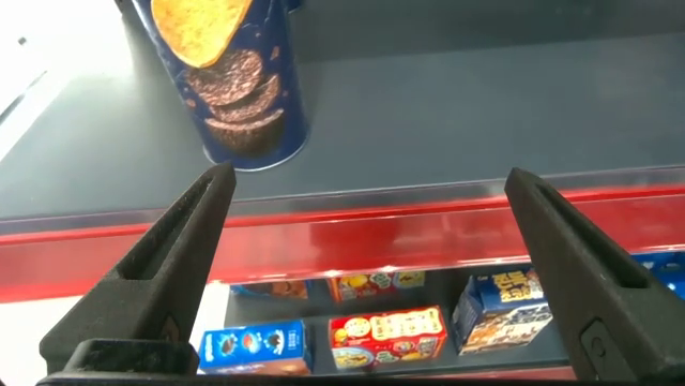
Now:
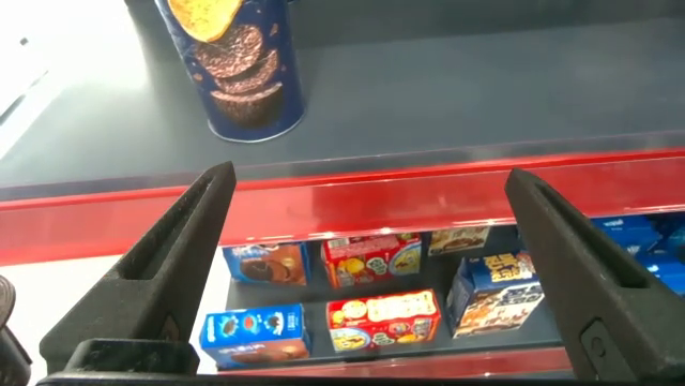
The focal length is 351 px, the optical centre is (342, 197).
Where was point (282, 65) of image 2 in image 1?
[283, 91]
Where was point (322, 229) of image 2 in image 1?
[324, 268]
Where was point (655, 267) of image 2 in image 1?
hidden
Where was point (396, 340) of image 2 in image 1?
[400, 358]
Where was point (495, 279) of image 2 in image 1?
[504, 299]
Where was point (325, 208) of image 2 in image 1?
[328, 246]
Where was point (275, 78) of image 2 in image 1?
[276, 105]
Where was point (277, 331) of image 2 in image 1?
[277, 351]
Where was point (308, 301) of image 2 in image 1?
[310, 316]
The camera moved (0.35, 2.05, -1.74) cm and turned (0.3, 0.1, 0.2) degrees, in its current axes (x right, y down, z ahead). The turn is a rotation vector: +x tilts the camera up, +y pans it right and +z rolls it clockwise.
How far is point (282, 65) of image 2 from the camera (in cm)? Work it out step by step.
In image 1: (283, 91)
Lens distortion: small
Without the rotation = (283, 91) rotated by (-0.3, -0.1, -0.2) degrees = (282, 93)
Shift in y = 93 − 65 = 28 px
Pixels from centre = 93 − 197 = -104 px
Depth = (focal length × move down − pixels from centre × move ahead) / shift = (351 × 2.05 − (-104) × (-1.74)) / 28 = (719.55 − 180.96) / 28 = 538.59 / 28 = 19.2 cm
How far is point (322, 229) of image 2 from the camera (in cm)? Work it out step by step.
In image 1: (324, 268)
Lens distortion: small
Without the rotation = (324, 268) rotated by (-0.3, -0.1, -0.2) degrees = (324, 270)
Shift in y = 270 − 229 = 41 px
Pixels from centre = 270 − 197 = 73 px
Depth = (focal length × move down − pixels from centre × move ahead) / shift = (351 × 2.05 − 73 × (-1.74)) / 41 = (719.55 − (-127.02)) / 41 = 846.57 / 41 = 20.6 cm
